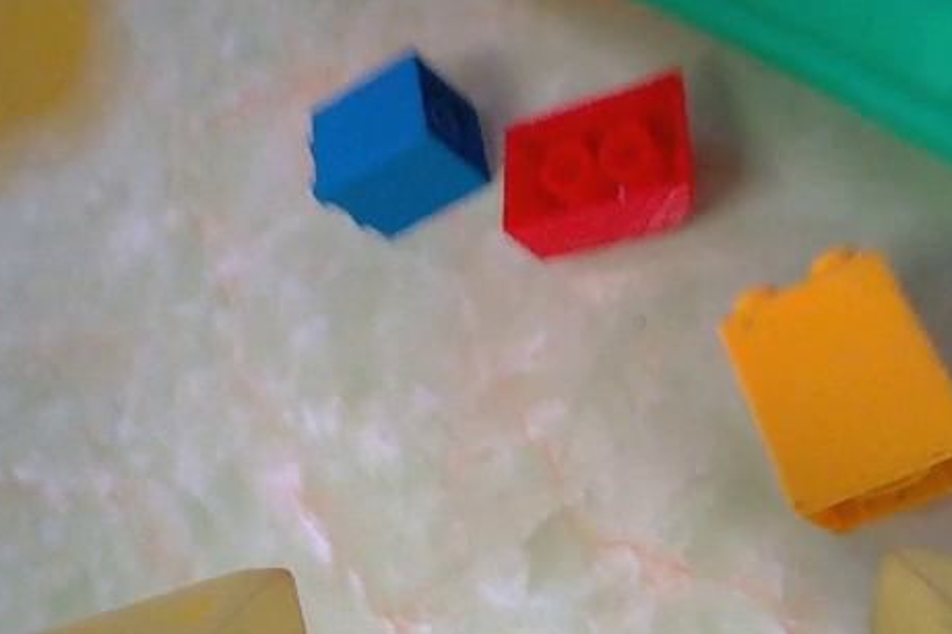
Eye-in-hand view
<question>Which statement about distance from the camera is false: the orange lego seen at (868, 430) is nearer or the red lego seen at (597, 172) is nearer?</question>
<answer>The red lego is nearer.</answer>
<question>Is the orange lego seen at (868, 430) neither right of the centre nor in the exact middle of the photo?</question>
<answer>No.</answer>
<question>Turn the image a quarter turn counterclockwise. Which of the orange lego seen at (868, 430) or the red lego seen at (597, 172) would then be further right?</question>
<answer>The orange lego.</answer>
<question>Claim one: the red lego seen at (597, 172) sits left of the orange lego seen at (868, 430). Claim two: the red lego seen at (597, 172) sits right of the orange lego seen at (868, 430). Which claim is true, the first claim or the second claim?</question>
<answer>The first claim.</answer>
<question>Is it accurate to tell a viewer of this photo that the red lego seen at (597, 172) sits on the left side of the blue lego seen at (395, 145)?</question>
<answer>No.</answer>
